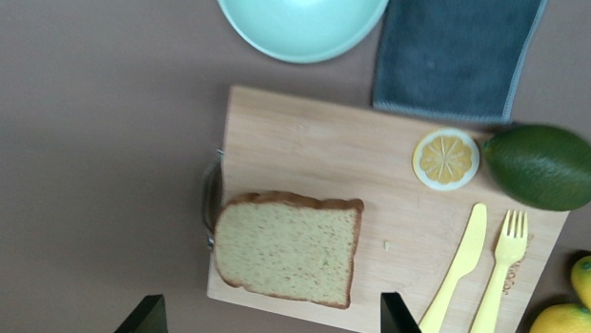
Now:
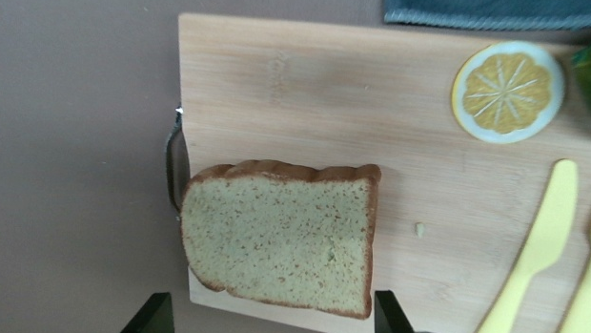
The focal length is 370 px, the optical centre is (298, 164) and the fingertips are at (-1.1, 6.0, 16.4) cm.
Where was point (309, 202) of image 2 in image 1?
[314, 223]
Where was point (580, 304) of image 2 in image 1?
[487, 300]
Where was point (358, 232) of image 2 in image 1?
[346, 245]
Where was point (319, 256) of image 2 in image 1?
[317, 261]
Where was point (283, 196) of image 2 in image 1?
[296, 217]
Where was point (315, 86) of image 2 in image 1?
[324, 144]
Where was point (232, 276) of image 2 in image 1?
[249, 275]
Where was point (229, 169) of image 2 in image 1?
[257, 196]
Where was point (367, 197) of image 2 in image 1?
[354, 222]
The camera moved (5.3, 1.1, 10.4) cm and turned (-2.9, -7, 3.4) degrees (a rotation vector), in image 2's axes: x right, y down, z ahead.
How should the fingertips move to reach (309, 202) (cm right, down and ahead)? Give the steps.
Same point in image 1: (314, 223)
Lens distortion: small
With the camera's turn undone = (314, 223) rotated by (2.9, 7, -3.4) degrees = (362, 202)
Parallax in x = 362 - 309 = 53 px
Pixels from centre = 362 - 298 = 64 px
Depth = (focal length * move right - pixels from centre * move ahead) / parallax = (370 * 5.3 - 64 * 10.4) / 53 = (1961 - 665.6) / 53 = 1295.4 / 53 = 24.4 cm
Right of the camera = (x - centre x) * depth / focal length = (309 - 298) * 24.4 / 370 = 0.7 cm
Down from the camera = (y - centre y) * depth / focal length = (202 - 164) * 24.4 / 370 = 2.5 cm
From the fingertips = (right, down, depth) - fingertips = (0.7, 2.5, 24.4) - (-1.1, 6.0, 16.4) = (1.8, -3.5, 8.0) cm
Between the fingers? no
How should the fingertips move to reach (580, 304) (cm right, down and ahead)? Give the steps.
Same point in image 1: (487, 300)
Lens distortion: small
With the camera's turn undone = (487, 300) rotated by (2.9, 7, -3.4) degrees = (552, 275)
Parallax in y = 275 - 304 = -29 px
Pixels from centre = 275 - 164 = 111 px
Depth = (focal length * move down - pixels from centre * move ahead) / parallax = (370 * 1.1 - 111 * 10.4) / (-29) = (407 - 1154.4) / (-29) = -747.4 / (-29) = 25.8 cm
Right of the camera ~ 19.9 cm
Down from the camera ~ 9.9 cm
From the fingertips = (right, down, depth) - fingertips = (19.9, 9.9, 25.8) - (-1.1, 6.0, 16.4) = (21.0, 3.9, 9.4) cm
Between the fingers? no
